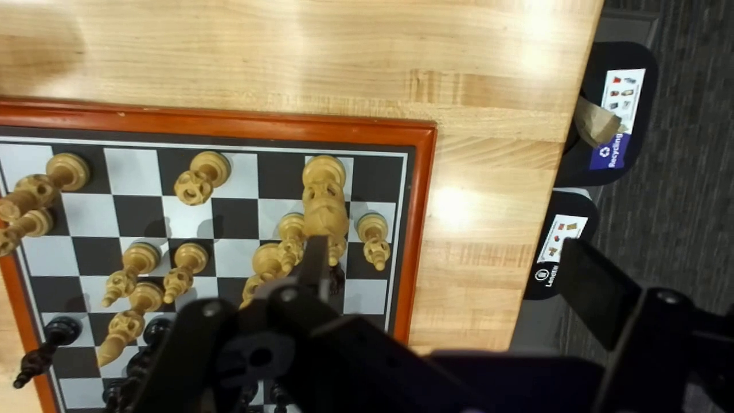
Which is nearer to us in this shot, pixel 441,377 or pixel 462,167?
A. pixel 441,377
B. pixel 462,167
A

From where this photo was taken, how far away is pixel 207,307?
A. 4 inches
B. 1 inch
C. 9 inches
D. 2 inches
A

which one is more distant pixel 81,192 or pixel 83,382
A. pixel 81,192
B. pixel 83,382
B

